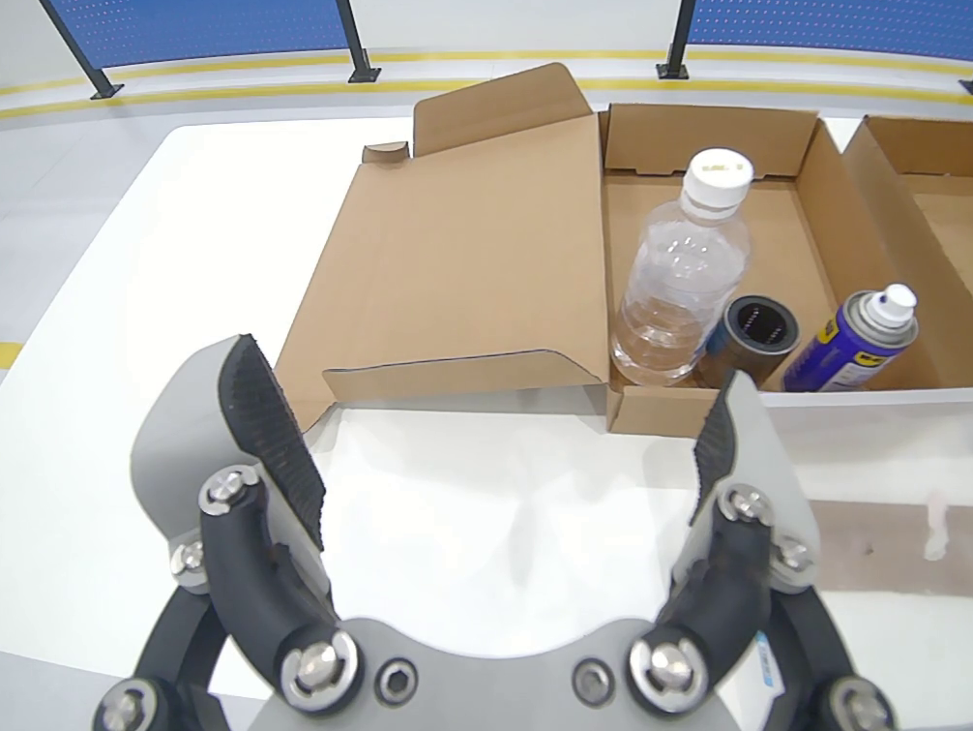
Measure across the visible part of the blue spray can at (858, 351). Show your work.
True span ≈ 4.5 cm
Edge pixels: (829, 321), (879, 372)
Span in the image = √((879 - 829)² + (372 - 321)²) = 71 px
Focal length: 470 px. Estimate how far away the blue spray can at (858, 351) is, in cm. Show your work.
Distance = focal length · true span / span in the image = 470 · 4.5 / 71 = 29.8 cm
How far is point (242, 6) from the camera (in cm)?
202.8
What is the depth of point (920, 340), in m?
0.311
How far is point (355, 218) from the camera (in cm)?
47.4
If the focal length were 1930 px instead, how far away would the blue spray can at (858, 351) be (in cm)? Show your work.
Distance = focal length · true span / span in the image = 1930 · 4.5 / 71 = 122.3 cm
